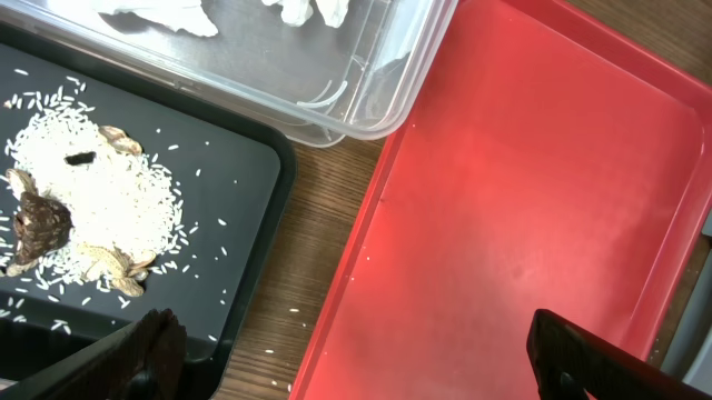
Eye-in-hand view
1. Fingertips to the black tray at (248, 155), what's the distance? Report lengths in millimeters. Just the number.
183
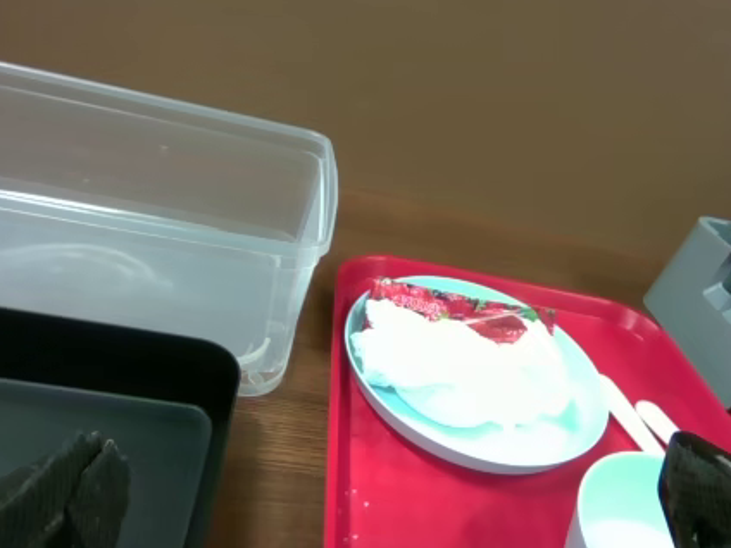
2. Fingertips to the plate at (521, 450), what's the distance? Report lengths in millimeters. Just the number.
270
